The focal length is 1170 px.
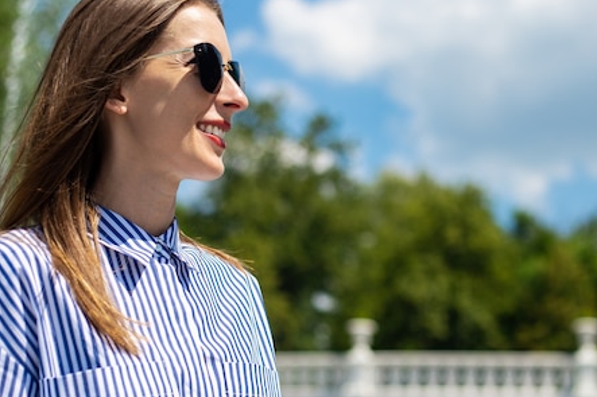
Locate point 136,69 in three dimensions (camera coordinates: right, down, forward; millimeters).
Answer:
(-245, -197, 1783)

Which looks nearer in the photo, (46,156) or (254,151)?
(46,156)

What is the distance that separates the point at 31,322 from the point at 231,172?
104 feet

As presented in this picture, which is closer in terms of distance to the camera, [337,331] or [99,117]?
[99,117]

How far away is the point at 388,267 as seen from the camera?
30.9 meters

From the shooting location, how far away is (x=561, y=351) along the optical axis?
29722 mm

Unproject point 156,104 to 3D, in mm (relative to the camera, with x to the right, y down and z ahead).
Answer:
(-217, -145, 1798)

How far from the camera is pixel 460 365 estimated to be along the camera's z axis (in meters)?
19.1

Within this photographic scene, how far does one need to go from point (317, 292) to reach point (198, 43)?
32.1 m

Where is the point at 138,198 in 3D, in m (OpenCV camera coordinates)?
(-0.25, 0.00, 1.81)

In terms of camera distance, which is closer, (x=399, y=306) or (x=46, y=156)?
(x=46, y=156)

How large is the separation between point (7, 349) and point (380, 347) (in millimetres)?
28830

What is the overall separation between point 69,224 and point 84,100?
0.19 metres

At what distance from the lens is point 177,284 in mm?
1774

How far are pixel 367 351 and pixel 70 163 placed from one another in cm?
1807

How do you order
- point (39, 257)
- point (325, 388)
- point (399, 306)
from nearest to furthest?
point (39, 257) → point (325, 388) → point (399, 306)

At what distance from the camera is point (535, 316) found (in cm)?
3030

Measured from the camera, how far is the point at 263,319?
1996 millimetres

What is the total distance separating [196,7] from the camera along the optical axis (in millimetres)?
1873

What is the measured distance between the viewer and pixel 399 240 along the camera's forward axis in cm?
3172

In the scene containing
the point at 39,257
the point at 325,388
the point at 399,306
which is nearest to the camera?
the point at 39,257

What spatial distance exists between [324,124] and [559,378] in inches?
662

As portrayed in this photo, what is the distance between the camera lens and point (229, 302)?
6.30 feet
